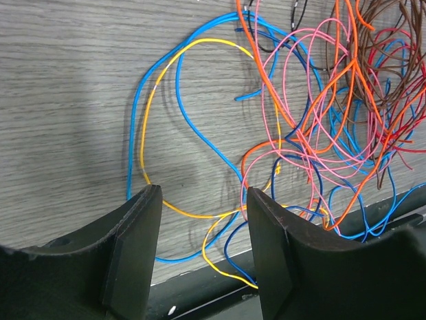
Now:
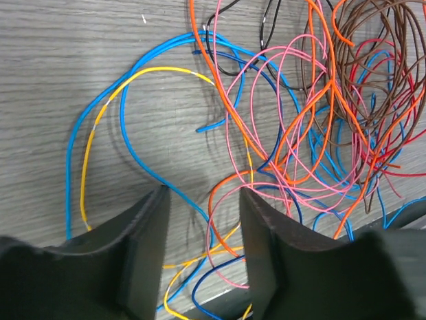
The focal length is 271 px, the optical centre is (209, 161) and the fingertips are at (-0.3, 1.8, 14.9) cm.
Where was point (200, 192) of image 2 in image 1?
[235, 154]
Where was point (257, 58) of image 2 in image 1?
[288, 38]
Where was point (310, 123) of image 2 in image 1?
[330, 101]
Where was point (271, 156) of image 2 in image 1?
[297, 127]
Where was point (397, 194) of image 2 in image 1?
[408, 167]
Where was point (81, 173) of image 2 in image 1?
[141, 126]
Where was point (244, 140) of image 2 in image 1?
[275, 111]
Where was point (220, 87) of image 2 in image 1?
[258, 61]
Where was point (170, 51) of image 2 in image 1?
[216, 27]
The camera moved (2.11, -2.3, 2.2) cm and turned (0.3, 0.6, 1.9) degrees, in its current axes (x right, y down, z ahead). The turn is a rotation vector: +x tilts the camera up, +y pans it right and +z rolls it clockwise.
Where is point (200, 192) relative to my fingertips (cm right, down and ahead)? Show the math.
In image 1: (235, 154)
Lens distortion: small
With the camera's turn undone = (235, 154) rotated by (-0.3, -0.6, -1.9) degrees = (232, 155)
Shift in y = 155 - 192 = -37 px
Pixels from centre = 155 - 161 = -6 px
Depth = (focal length × move down - pixels from centre × move ahead) / shift = (271 × (-2.3) - (-6) × 2.2) / (-37) = (-623.3 - (-13.2)) / (-37) = -610.1 / (-37) = 16.5 cm
Right of the camera = (x - centre x) × depth / focal length = (200 - 209) × 16.5 / 271 = -0.5 cm
Down from the camera = (y - centre y) × depth / focal length = (192 - 161) × 16.5 / 271 = 1.9 cm
Offset = (right, down, depth) - fingertips = (-0.5, 1.9, 16.5) - (-0.3, 1.8, 14.9) = (-0.2, 0.1, 1.6) cm
Would the fingertips close on that exact spot? maybe
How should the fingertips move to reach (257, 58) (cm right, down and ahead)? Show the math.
In image 1: (288, 38)
Lens distortion: small
With the camera's turn undone = (288, 38) rotated by (-0.3, -0.6, -1.9) degrees = (281, 38)
Shift in x = 281 - 257 = 24 px
Pixels from centre = 281 - 209 = 72 px
Depth = (focal length × move right - pixels from centre × move ahead) / shift = (271 × 2.11 - 72 × 2.2) / 24 = (571.81 - 158.4) / 24 = 413.41 / 24 = 17.2 cm
Right of the camera = (x - centre x) × depth / focal length = (257 - 209) × 17.2 / 271 = 3.0 cm
Down from the camera = (y - centre y) × depth / focal length = (58 - 161) × 17.2 / 271 = -6.5 cm
Offset = (right, down, depth) - fingertips = (3.0, -6.5, 17.2) - (-0.3, 1.8, 14.9) = (3.3, -8.3, 2.3) cm
Would the fingertips close on that exact spot? no
